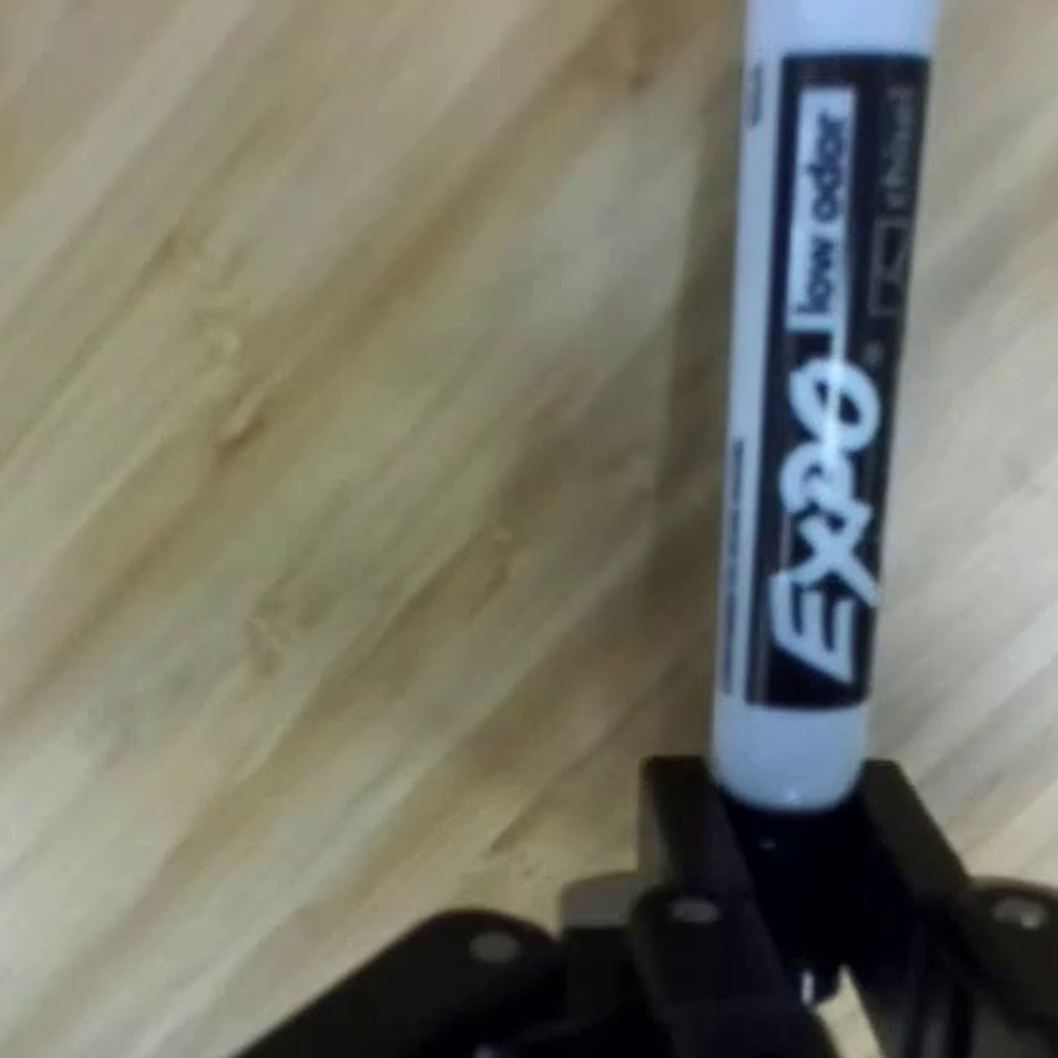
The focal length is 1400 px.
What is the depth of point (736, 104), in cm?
15.5
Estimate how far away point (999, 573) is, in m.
0.184
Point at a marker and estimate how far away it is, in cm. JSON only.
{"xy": [831, 107], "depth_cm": 13.1}
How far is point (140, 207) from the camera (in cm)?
15.1
